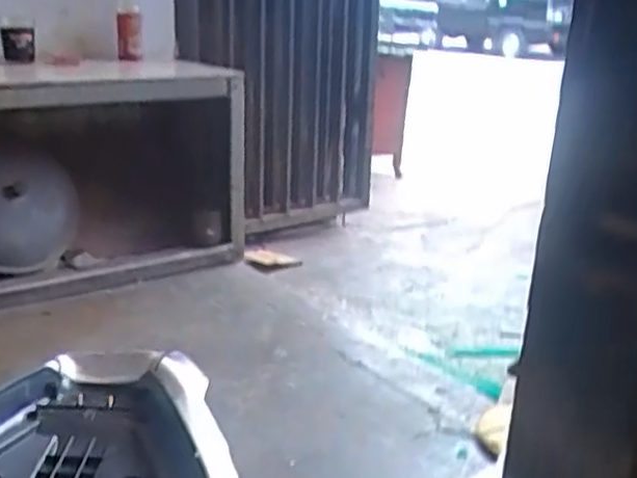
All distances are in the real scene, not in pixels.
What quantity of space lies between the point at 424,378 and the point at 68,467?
0.569m

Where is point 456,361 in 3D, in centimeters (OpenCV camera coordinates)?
(27.8, 24.6, 148.3)

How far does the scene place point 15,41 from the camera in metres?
1.313

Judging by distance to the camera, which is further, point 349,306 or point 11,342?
point 349,306

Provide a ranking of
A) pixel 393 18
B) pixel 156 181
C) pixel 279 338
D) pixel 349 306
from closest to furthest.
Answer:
pixel 279 338, pixel 156 181, pixel 349 306, pixel 393 18

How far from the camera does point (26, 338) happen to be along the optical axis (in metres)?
1.197

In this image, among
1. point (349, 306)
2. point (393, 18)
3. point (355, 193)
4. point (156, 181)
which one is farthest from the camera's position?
point (393, 18)

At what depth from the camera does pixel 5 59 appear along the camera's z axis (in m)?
1.324

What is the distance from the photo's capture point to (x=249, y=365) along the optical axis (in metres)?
1.152

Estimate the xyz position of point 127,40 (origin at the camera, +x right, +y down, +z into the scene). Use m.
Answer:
(-0.379, -0.395, 1.429)

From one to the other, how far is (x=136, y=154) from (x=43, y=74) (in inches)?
9.30

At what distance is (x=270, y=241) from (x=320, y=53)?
0.691 metres

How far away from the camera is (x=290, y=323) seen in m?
1.301

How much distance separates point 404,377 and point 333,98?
2.942 feet

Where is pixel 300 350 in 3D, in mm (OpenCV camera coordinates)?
(-29, 184, 1201)

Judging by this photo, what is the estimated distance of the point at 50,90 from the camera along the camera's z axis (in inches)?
46.17

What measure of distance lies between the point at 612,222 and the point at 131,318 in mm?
1147

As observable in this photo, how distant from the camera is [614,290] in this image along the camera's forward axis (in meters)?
0.233

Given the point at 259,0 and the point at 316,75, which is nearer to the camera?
the point at 259,0

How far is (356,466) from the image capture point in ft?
2.975

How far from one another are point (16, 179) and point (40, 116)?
0.275 m

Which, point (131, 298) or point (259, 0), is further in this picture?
point (259, 0)

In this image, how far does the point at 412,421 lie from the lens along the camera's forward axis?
100.7 centimetres
